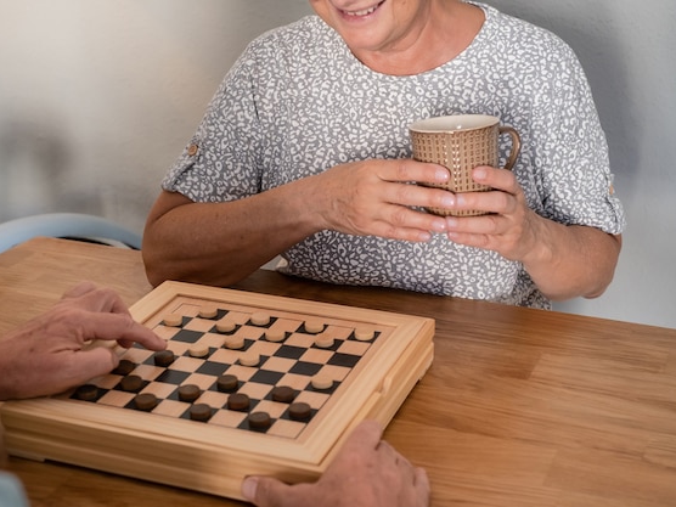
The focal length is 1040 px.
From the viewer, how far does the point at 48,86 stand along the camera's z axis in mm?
2625

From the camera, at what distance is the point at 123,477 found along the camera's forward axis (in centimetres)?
122

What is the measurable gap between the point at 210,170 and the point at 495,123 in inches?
24.0

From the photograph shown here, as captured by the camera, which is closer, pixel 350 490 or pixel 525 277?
pixel 350 490

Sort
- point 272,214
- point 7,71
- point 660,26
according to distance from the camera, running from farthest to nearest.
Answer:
point 7,71
point 660,26
point 272,214

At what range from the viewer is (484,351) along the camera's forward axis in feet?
4.84

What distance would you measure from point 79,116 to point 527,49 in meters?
1.29

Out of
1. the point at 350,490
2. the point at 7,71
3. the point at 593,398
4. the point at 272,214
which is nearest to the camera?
the point at 350,490

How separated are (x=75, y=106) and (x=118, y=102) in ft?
0.42

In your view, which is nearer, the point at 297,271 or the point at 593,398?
the point at 593,398

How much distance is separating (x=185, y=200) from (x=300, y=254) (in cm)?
22

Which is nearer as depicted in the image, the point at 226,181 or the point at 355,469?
the point at 355,469

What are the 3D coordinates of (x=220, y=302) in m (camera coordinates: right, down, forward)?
(-0.17, 0.07, 1.53)

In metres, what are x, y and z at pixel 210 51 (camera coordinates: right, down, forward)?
(-0.29, -0.47, 2.42)

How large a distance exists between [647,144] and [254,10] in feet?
2.96

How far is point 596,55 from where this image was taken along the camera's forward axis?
2075mm

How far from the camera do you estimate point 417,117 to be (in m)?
1.79

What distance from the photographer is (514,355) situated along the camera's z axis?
146 centimetres

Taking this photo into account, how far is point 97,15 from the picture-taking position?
2.50 meters

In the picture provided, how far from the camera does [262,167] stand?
74.8 inches

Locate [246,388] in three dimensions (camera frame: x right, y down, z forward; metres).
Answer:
(-0.11, 0.17, 1.29)

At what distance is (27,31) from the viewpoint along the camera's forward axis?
2582 mm

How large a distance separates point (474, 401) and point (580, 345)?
0.74 feet
